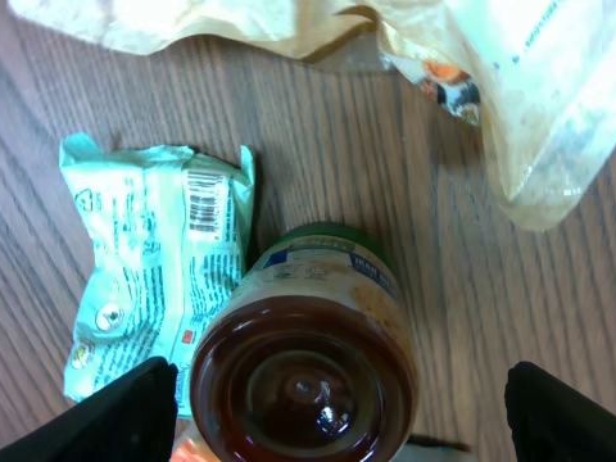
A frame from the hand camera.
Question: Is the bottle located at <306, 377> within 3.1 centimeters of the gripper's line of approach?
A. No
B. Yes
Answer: B

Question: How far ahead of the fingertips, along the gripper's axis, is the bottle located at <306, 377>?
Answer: 1.6 centimeters

